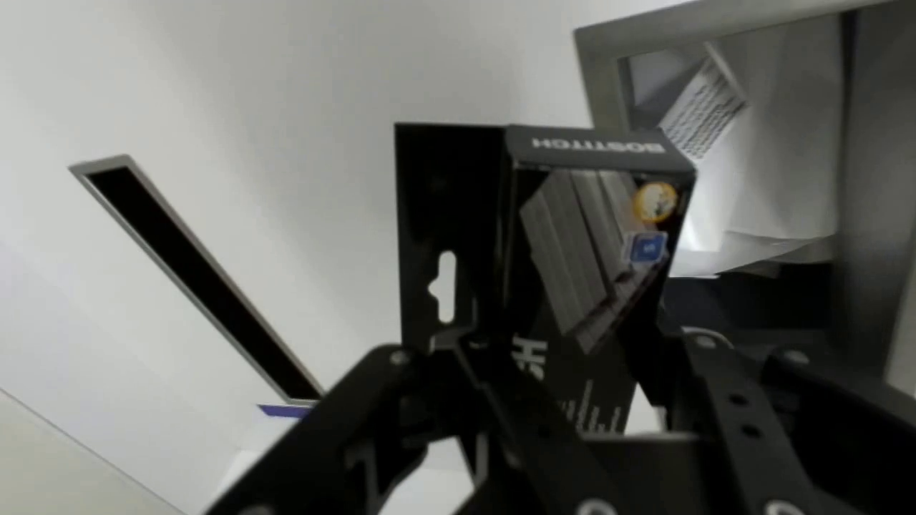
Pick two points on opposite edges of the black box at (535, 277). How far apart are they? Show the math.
Real span: about 8.0 cm
Edge pixels: (400, 272), (662, 283)
Span in the image = sqrt((662 - 400)^2 + (283 - 272)^2) = 262 px
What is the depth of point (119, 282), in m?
0.514
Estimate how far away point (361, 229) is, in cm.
37.8
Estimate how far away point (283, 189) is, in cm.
36.9
